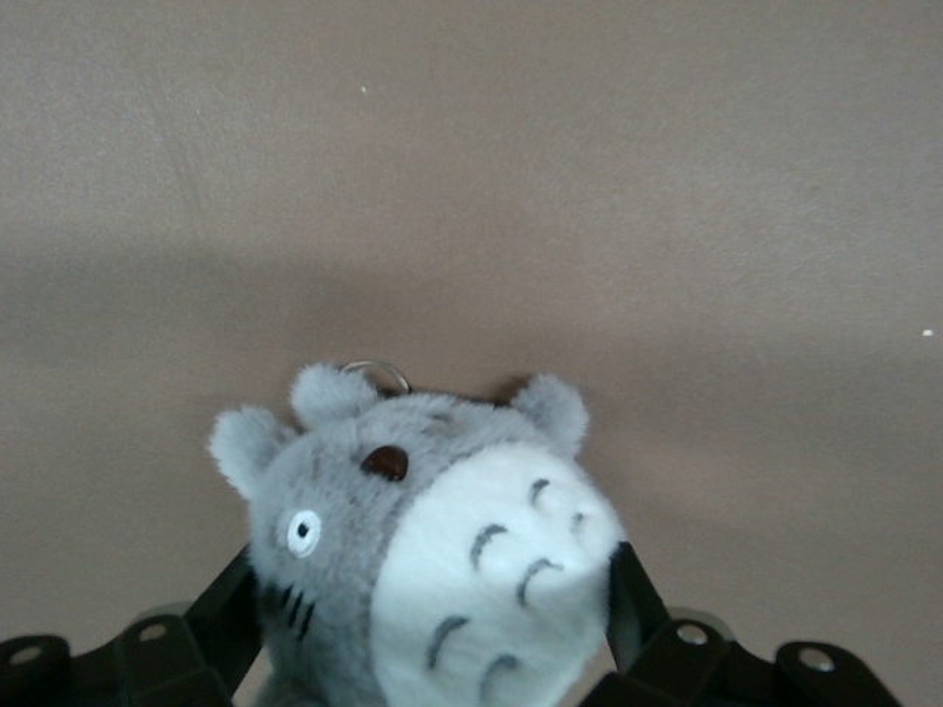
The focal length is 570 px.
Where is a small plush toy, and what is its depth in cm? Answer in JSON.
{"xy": [433, 538], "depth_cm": 11.4}
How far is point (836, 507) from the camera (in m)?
0.178
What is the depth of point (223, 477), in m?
0.172
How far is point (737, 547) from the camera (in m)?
0.180
